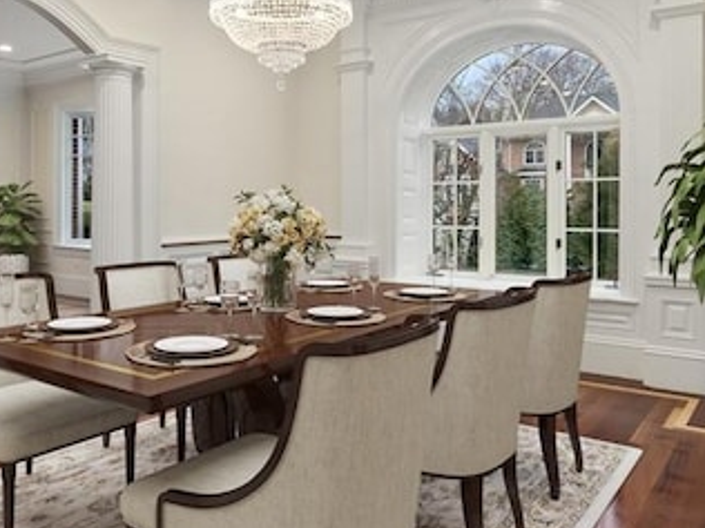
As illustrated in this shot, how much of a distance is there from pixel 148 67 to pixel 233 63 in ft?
2.90

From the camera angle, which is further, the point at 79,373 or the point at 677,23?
the point at 677,23

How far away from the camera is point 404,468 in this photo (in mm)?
1664

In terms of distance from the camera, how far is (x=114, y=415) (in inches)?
99.4

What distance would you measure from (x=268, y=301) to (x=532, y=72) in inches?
134

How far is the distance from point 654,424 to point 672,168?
4.71 feet

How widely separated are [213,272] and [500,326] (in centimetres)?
208

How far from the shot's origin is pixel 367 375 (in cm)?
146

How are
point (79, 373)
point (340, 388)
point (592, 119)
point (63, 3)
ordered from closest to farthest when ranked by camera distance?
point (340, 388)
point (79, 373)
point (63, 3)
point (592, 119)

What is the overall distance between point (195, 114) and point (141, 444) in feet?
8.80

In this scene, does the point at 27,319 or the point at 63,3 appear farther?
the point at 63,3

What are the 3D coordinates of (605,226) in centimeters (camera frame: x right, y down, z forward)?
(183, -29, 491)

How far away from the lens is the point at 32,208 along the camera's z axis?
818 centimetres

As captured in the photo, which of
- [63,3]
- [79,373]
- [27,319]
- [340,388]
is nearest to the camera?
[340,388]

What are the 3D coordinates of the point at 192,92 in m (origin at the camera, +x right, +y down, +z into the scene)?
(-1.26, -1.35, 5.01)

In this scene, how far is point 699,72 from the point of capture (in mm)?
4185

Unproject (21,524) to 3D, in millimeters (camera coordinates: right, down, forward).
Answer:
(-1260, 981, 2510)

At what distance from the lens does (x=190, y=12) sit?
4.93 meters

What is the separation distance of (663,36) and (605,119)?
702 millimetres

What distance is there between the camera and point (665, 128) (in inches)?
170

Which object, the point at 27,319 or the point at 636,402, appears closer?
the point at 27,319

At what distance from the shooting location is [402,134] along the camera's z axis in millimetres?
5557

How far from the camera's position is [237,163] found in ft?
17.9
